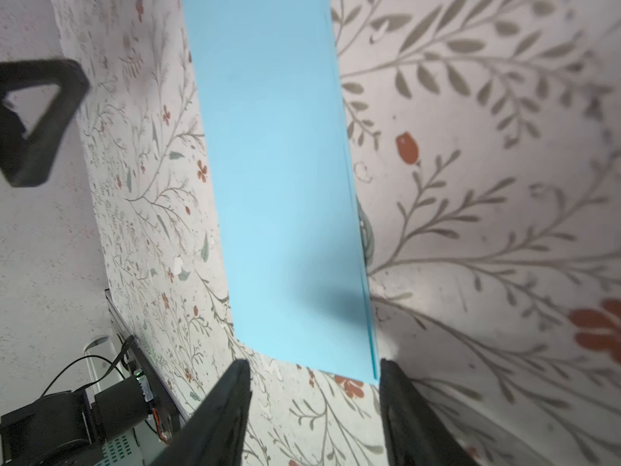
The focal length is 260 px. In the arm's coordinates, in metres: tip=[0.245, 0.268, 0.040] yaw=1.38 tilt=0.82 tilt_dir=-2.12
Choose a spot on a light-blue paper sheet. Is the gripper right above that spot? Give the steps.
Light-blue paper sheet: at (263, 44)
Spot straight below the gripper: (351, 345)
Gap right in the picture ≈ -0.047 m
Gap up in the picture ≈ 0.119 m
Picture right, in the arm's axes = (cos(yaw), sin(yaw)) = (cos(1.38), sin(1.38)) = (0.190, 0.982)
Picture up, in the arm's axes = (-sin(yaw), cos(yaw)) = (-0.982, 0.190)
Move = gap right * picture right + gap up * picture up = -0.047 * (0.190, 0.982) + 0.119 * (-0.982, 0.190) = (-0.126, -0.024) m
Target = tip + move = (0.245, 0.268) + (-0.126, -0.024) = (0.119, 0.244) m
Distance to move = sqrt((-0.126)^2 + (-0.024)^2) = 0.128 m
Lined up (within 0.02 m)? 0.128 >= 0.02, so no
